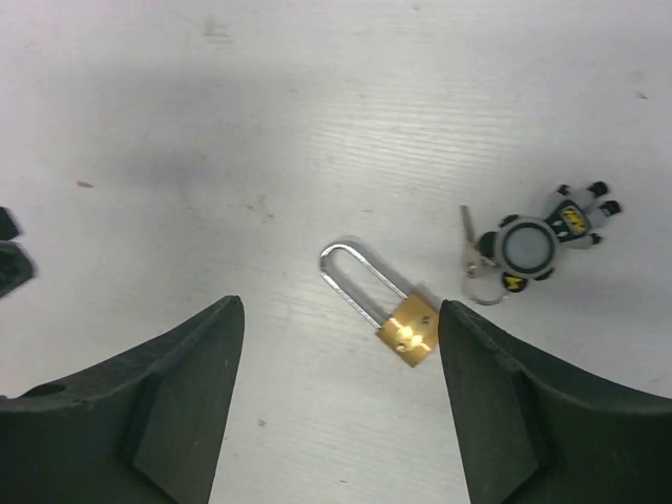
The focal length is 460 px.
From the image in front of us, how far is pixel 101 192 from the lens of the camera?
288 millimetres

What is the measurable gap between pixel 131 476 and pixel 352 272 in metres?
0.174

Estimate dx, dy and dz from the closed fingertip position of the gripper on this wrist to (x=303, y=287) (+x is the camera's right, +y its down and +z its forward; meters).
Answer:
(-0.018, 0.001, 0.102)

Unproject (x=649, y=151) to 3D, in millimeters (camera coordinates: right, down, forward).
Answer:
(133, -42, 187)

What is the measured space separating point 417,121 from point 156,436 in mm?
180

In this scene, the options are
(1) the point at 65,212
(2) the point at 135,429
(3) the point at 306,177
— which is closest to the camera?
(2) the point at 135,429

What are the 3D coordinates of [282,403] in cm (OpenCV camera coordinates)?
(-3.1, 8.9, 26.7)

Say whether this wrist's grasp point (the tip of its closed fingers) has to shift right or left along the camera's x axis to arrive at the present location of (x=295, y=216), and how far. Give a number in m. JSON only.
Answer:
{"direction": "left", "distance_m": 0.023}

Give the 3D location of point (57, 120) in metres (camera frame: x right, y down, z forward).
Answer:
(-0.176, -0.083, 0.291)

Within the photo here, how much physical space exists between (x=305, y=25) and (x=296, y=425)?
0.218 meters

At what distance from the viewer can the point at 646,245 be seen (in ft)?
0.633

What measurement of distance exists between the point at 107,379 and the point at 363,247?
0.546 feet

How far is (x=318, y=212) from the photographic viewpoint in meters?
0.241

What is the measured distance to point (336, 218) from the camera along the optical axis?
239 mm

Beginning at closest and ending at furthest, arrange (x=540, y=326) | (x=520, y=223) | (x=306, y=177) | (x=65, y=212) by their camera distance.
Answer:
(x=520, y=223) < (x=540, y=326) < (x=306, y=177) < (x=65, y=212)

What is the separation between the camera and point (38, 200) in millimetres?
306

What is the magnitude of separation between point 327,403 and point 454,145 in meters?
0.155

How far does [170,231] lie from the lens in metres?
0.274

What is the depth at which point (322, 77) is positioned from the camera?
0.752 feet

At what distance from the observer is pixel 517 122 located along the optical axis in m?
0.203

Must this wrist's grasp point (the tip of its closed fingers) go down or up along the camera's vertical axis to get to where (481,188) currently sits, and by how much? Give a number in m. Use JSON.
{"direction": "up", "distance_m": 0.048}

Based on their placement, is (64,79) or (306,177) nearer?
(306,177)

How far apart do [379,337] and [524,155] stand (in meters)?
0.112

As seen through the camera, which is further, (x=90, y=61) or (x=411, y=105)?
(x=90, y=61)

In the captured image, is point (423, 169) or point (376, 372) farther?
point (376, 372)

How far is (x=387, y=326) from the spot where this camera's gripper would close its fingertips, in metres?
0.087

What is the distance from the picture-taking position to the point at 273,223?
25.1cm
